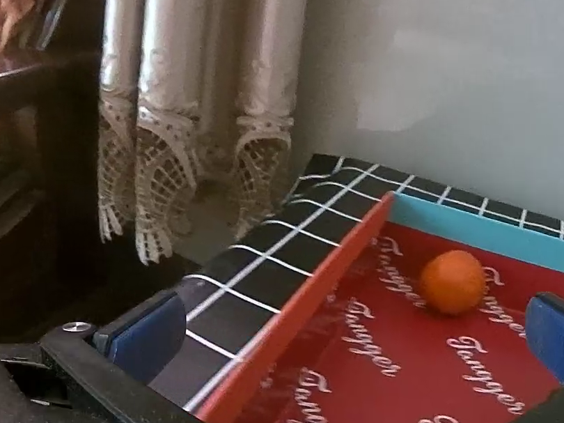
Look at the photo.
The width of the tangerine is 1.6 in.
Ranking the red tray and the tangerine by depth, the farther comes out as the tangerine.
